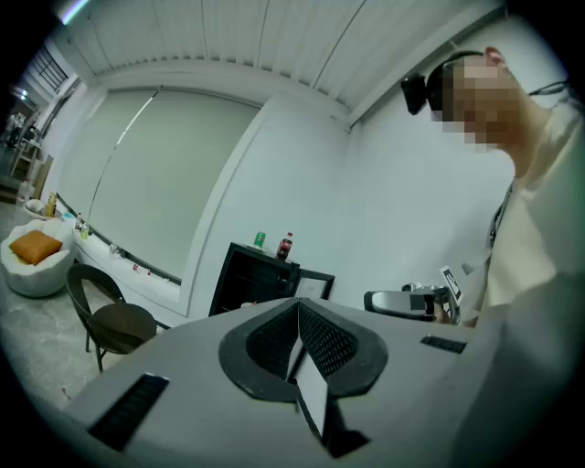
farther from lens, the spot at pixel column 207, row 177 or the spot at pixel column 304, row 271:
The spot at pixel column 207, row 177.
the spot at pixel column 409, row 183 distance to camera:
635 millimeters.
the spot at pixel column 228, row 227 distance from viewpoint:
1004 millimeters.
